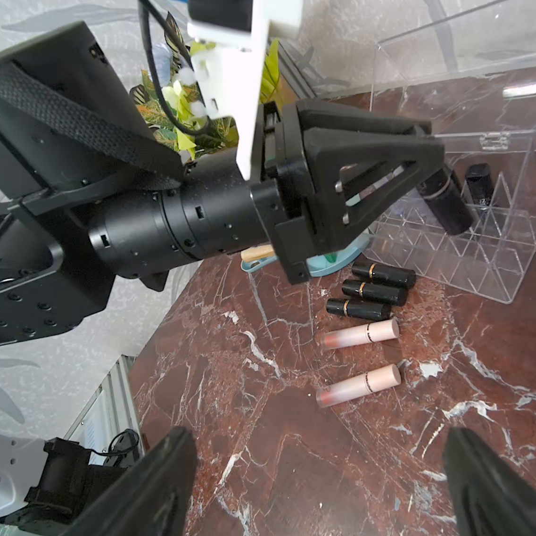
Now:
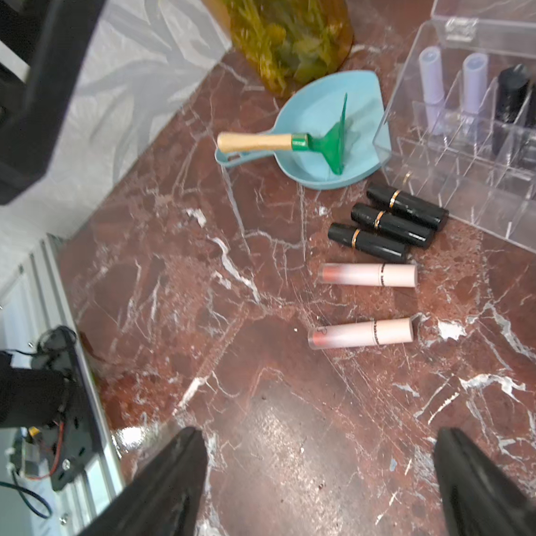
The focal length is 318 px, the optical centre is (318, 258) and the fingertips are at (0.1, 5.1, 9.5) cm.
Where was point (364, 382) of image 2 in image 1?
[366, 430]
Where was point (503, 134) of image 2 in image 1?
[434, 206]
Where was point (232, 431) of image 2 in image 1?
[263, 499]
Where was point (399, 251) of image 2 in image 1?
[379, 311]
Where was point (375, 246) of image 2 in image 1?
[362, 311]
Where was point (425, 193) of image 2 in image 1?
[394, 262]
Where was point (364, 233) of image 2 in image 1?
[353, 302]
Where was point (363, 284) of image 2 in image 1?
[357, 343]
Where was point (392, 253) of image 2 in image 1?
[375, 313]
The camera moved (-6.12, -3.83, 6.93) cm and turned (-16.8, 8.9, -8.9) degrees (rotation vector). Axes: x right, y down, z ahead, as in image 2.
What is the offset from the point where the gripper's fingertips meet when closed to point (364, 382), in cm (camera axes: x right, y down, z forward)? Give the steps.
Match in image 1: (366, 430)
Lens distortion: small
With the camera's turn undone = (366, 430) rotated by (16.8, -8.9, 8.9) degrees = (296, 324)
Parallax in x = 296 - 364 = -68 px
Pixels from centre = 296 - 318 = -22 px
Depth = (focal length * move right - pixels from centre * move ahead) / parallax = (318 * (-6.12) - (-22) * 6.93) / (-68) = (-1946.16 - (-152.46)) / (-68) = -1793.7 / (-68) = 26.4 cm
Right of the camera ~ 3.8 cm
Down from the camera ~ 9.7 cm
Offset = (right, down, depth) - fingertips = (3.8, 9.7, 26.4) - (0.1, 5.1, 9.5) = (3.7, 4.6, 16.9) cm
Between the fingers? no
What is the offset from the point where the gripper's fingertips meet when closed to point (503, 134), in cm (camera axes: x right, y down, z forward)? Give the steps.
Match in image 1: (434, 206)
Lens distortion: small
With the camera's turn undone = (434, 206) rotated by (16.8, -8.9, 8.9) degrees = (402, 124)
Parallax in x = 402 - 503 = -101 px
Pixels from centre = 402 - 318 = 84 px
Depth = (focal length * move right - pixels from centre * move ahead) / parallax = (318 * (-6.12) - 84 * 6.93) / (-101) = (-1946.16 - 582.12) / (-101) = -2528.28 / (-101) = 25.0 cm
Right of the camera ~ 14.6 cm
Down from the camera ~ -9.1 cm
Offset = (right, down, depth) - fingertips = (14.6, -9.1, 25.0) - (0.1, 5.1, 9.5) = (14.5, -14.2, 15.5) cm
Between the fingers? no
